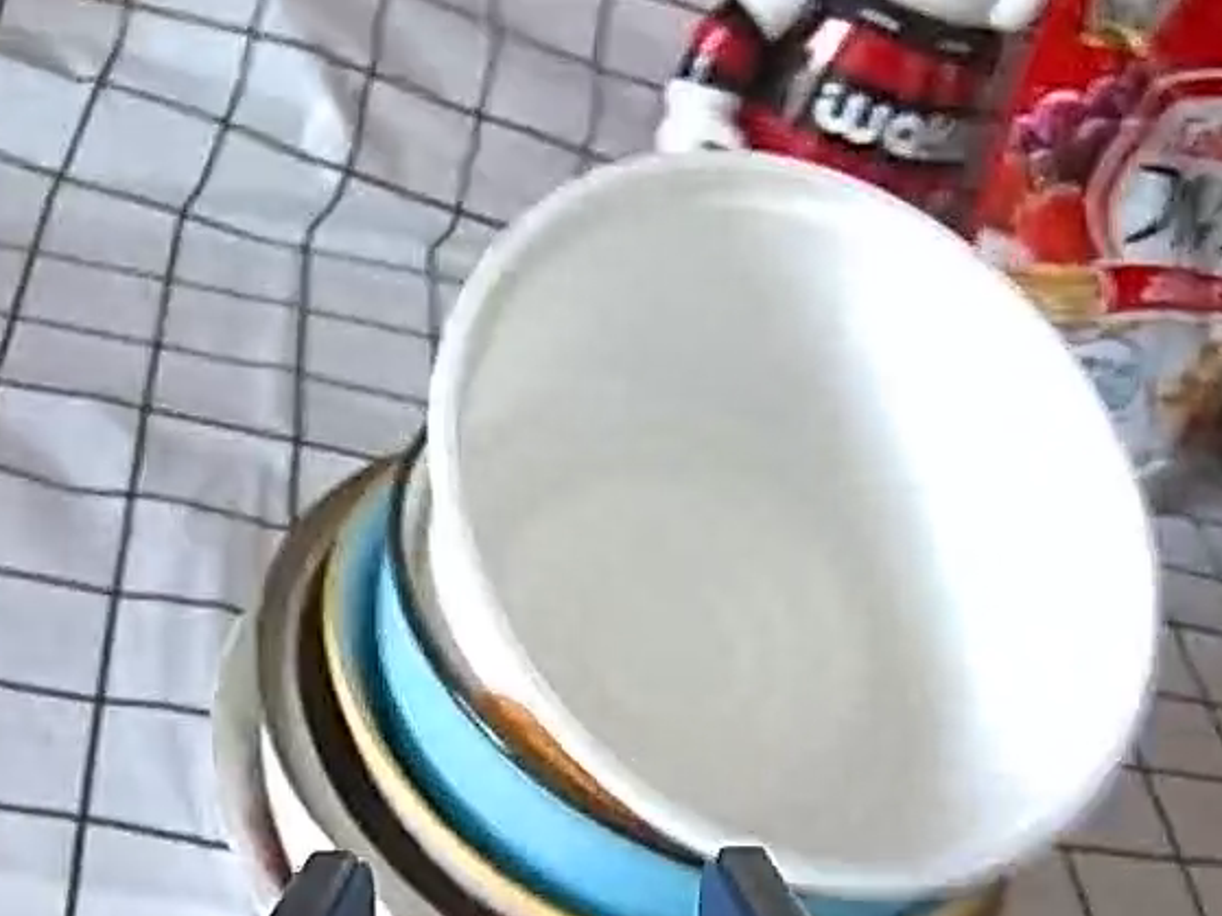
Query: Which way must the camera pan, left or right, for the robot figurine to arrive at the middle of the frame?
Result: right
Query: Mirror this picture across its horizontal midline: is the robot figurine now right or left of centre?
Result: right
